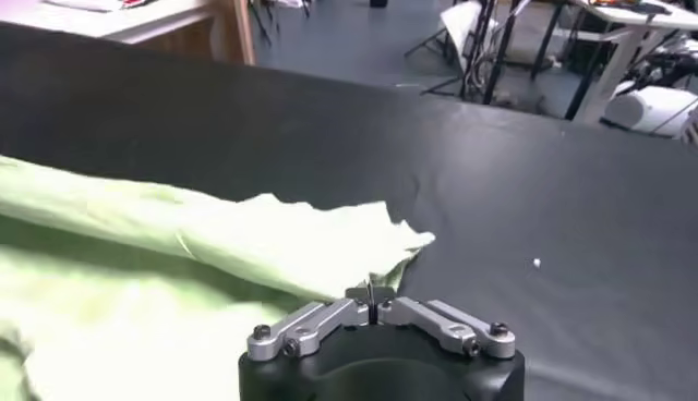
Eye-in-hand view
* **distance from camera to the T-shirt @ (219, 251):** 256 mm
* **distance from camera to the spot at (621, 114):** 2254 mm
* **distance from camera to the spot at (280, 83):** 575 mm
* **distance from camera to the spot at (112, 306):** 259 mm
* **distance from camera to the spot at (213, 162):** 404 mm
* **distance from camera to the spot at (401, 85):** 2692 mm
